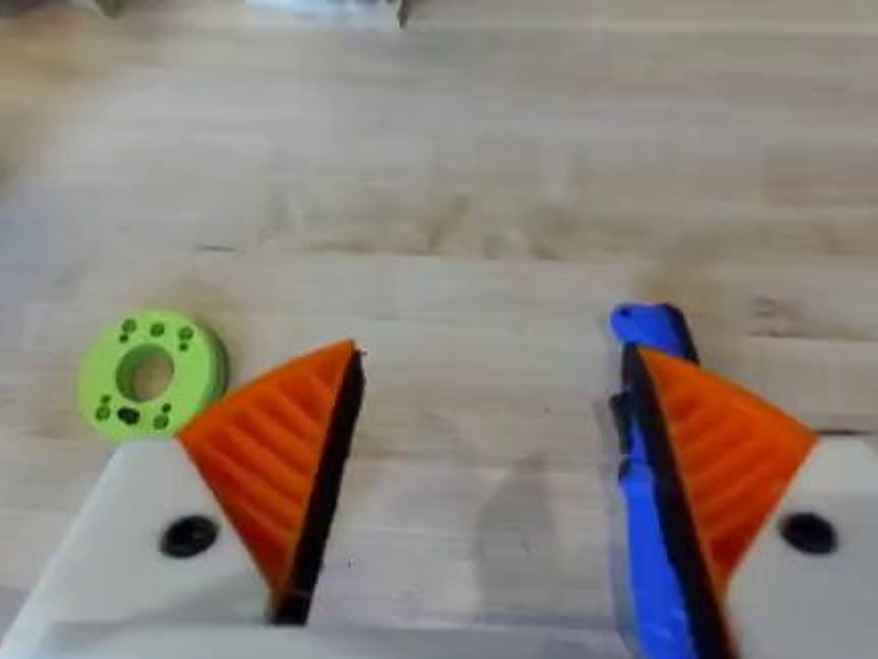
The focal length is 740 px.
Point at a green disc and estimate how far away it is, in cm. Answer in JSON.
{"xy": [155, 333], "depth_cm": 47.6}
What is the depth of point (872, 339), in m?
0.45
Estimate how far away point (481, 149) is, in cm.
51.5
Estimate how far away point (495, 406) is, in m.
0.46
